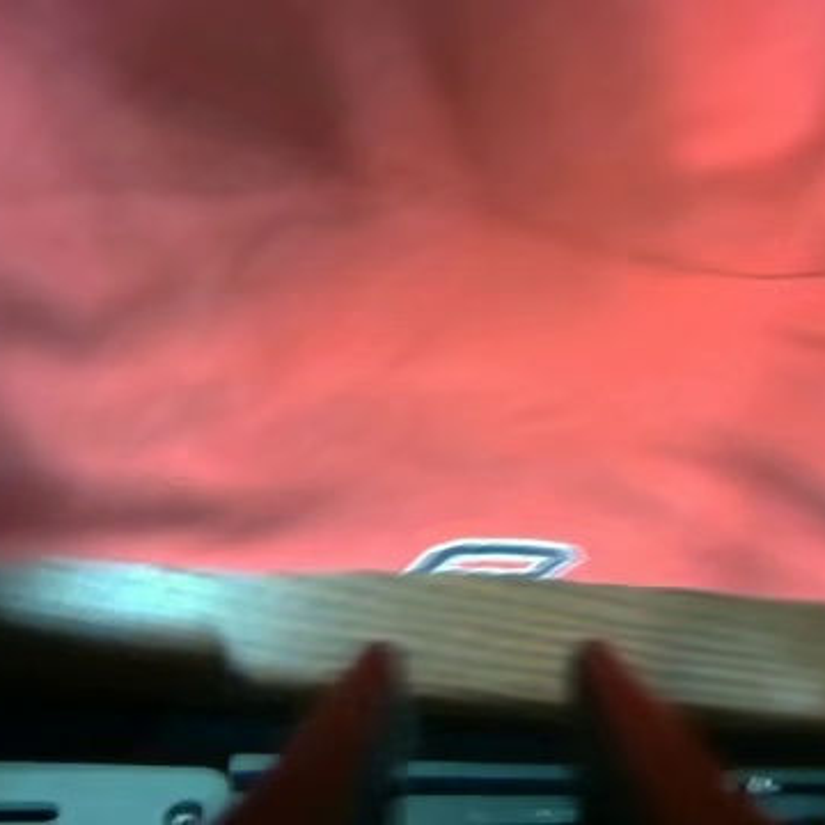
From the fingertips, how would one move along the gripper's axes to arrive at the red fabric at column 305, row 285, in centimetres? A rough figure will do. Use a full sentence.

Move 4 cm to the left, 3 cm up and 9 cm forward.

